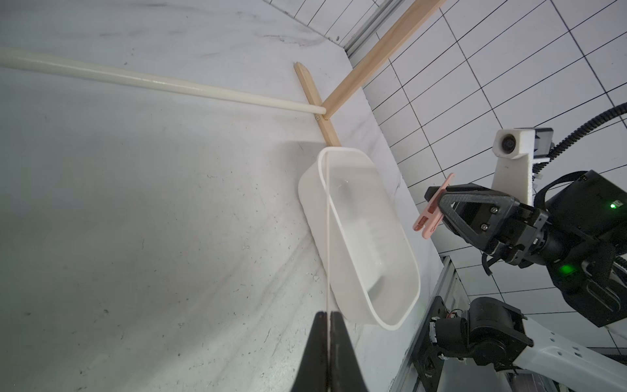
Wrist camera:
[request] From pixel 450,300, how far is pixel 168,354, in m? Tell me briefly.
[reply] The real-world distance between pixel 450,300 and pixel 168,354 is approximately 0.602 m.
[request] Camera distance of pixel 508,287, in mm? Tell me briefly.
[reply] The camera is separated from pixel 508,287 by 583 mm.
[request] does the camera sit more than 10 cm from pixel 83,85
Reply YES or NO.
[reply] YES
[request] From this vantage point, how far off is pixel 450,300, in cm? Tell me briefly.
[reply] Seen from the camera, pixel 450,300 lies at a depth of 55.6 cm.
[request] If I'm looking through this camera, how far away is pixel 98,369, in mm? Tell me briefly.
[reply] The distance from the camera to pixel 98,369 is 140 mm.
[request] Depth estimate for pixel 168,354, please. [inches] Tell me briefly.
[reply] The range from the camera to pixel 168,354 is 6.5 in.
